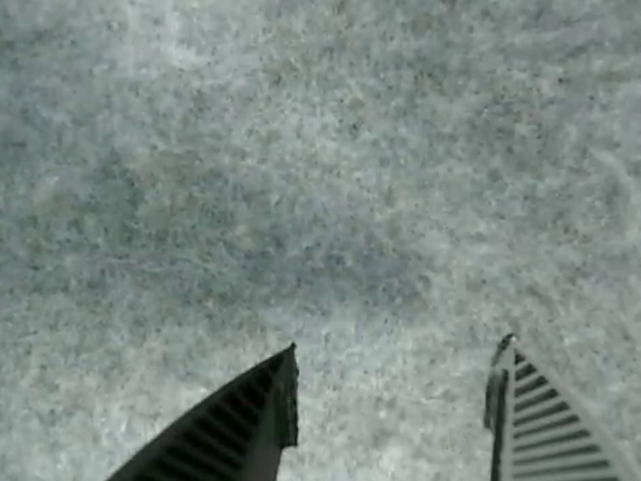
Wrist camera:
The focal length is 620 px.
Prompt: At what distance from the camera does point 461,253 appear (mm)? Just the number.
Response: 144

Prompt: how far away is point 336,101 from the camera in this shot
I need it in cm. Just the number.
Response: 14.6

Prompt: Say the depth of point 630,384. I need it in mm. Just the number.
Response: 141

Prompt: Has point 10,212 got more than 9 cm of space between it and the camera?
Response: yes

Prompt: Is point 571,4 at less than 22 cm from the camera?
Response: yes

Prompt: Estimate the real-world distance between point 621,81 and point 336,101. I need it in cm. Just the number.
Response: 6.4

